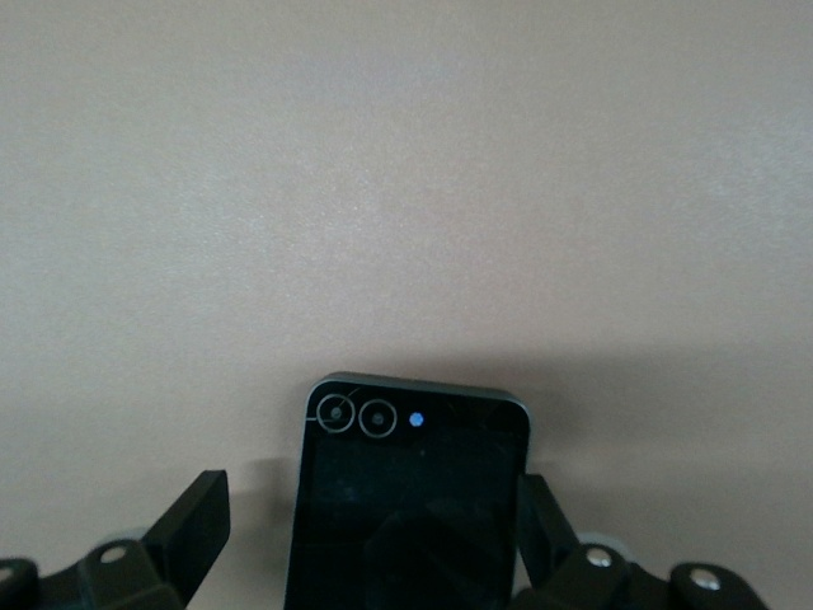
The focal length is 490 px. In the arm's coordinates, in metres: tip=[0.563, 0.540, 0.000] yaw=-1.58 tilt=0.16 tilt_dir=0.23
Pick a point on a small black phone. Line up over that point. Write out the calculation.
Small black phone: at (414, 508)
Spot straight below the gripper: (377, 485)
Gap right in the picture ≈ 0.013 m
Gap up in the picture ≈ -0.005 m
Picture right, in the arm's axes = (cos(yaw), sin(yaw)) = (cos(-1.58), sin(-1.58)) = (-0.009, -1.000)
Picture up, in the arm's axes = (-sin(yaw), cos(yaw)) = (1.000, -0.009)
Move = gap right × picture right + gap up × picture up = 0.013 × (-0.009, -1.000) + (-0.005) × (1.000, -0.009) = (-0.005, -0.013) m
Target = tip + move = (0.563, 0.540) + (-0.005, -0.013) = (0.558, 0.527) m
Distance to move = √((-0.005)² + (-0.013)²) = 0.014 m
Lined up before moving (within 0.02 m)? 0.014 < 0.02, so yes
